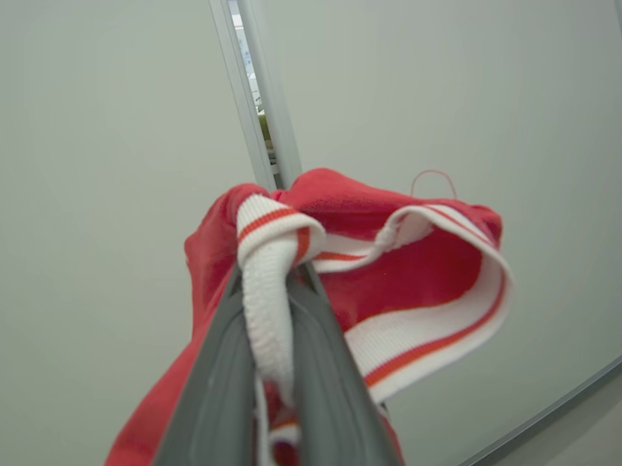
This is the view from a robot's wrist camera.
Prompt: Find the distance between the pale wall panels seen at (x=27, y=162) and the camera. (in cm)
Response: It's 33.1 cm away.

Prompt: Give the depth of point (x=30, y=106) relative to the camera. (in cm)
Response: 33.7 cm, roughly.

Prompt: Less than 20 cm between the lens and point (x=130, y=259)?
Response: no

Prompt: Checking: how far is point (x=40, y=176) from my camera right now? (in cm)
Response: The depth is 33.3 cm.

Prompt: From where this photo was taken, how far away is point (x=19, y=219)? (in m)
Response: It's 0.322 m away.

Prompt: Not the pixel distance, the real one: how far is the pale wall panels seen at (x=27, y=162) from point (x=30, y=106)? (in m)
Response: About 0.066 m, straight-line.

